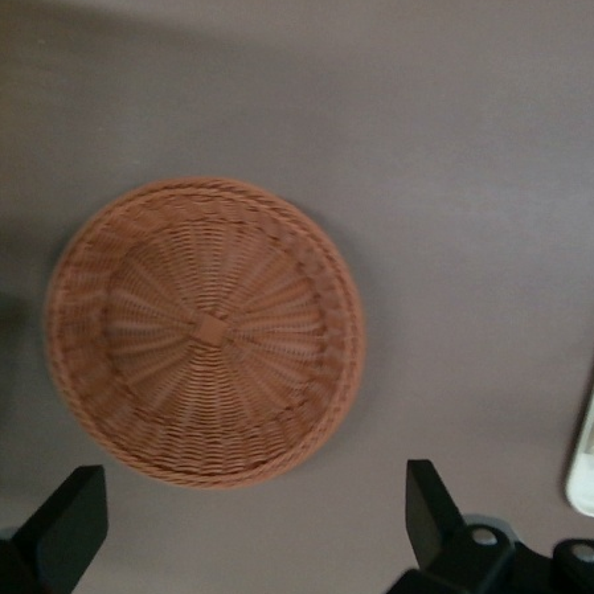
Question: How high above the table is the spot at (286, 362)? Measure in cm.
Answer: Relative to the table, the height of the spot at (286, 362) is 1.6cm.

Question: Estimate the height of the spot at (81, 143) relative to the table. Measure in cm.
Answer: Relative to the table, the height of the spot at (81, 143) is 0.0cm.

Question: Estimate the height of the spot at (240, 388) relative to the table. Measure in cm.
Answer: The spot at (240, 388) is 1.7cm above the table.

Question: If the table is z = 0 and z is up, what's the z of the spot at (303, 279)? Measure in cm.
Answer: Relative to the table, the height of the spot at (303, 279) is 1.7cm.

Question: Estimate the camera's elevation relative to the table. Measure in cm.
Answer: The lens's height over the table is 51.2cm.

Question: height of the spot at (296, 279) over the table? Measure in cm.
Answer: Relative to the table, the height of the spot at (296, 279) is 1.7cm.

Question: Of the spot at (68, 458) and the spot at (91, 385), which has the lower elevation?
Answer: The one that's lower is the spot at (68, 458).

